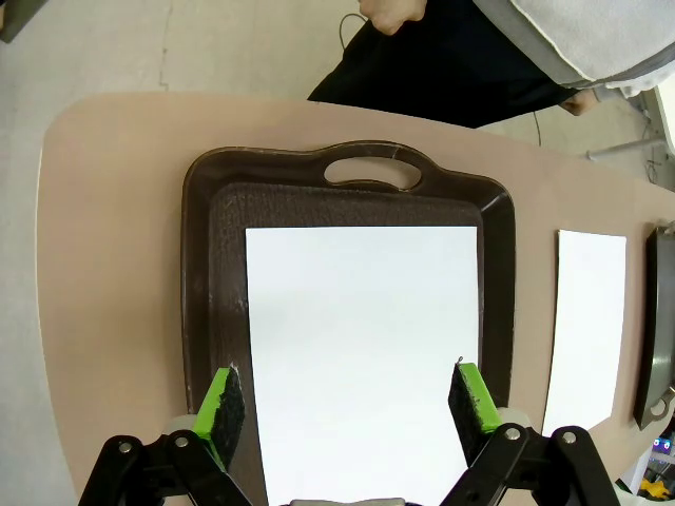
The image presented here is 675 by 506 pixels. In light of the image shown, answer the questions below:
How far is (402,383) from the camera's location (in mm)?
311

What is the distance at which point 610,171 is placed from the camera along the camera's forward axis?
0.472m

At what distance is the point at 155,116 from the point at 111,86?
1022 millimetres

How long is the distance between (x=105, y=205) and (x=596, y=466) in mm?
298

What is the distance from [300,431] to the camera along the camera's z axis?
275mm

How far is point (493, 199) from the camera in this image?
0.338 metres

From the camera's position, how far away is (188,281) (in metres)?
0.233

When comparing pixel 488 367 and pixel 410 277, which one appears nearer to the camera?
pixel 410 277

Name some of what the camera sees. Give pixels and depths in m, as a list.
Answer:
- table (107, 265): 0.235 m
- dark brown tray (201, 317): 0.248 m

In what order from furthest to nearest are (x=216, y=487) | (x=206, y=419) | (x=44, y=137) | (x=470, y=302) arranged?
1. (x=470, y=302)
2. (x=44, y=137)
3. (x=206, y=419)
4. (x=216, y=487)

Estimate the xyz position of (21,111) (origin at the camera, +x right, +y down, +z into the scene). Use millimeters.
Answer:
(-1015, -469, 860)

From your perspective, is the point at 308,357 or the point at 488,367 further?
the point at 488,367

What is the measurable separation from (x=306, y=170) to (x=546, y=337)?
340 millimetres

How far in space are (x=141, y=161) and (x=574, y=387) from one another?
1.827ft

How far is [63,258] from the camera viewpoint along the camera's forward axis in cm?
22.2

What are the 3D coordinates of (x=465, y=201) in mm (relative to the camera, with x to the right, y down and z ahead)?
(122, -50, 338)

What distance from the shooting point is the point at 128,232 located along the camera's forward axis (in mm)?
241

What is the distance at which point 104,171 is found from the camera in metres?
0.234
